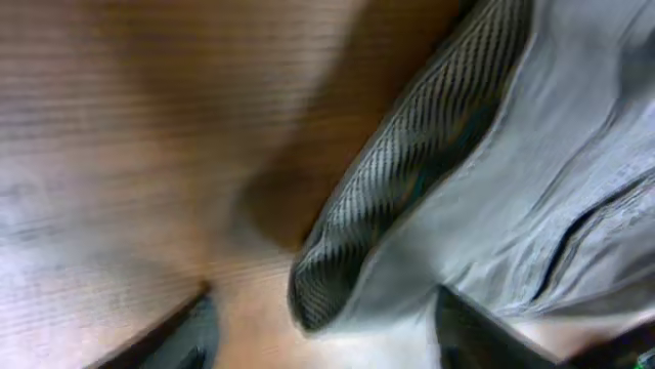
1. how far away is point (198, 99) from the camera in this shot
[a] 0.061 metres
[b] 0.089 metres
[a]
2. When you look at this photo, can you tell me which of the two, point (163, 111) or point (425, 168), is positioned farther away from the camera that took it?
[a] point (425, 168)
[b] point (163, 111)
[a]
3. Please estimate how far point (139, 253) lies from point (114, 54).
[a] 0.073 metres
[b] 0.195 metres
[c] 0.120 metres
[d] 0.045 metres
[d]
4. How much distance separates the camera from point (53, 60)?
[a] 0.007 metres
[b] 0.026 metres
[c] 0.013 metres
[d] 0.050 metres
[d]
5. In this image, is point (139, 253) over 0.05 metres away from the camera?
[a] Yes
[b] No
[a]
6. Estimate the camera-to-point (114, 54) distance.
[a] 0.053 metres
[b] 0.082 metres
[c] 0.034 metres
[a]
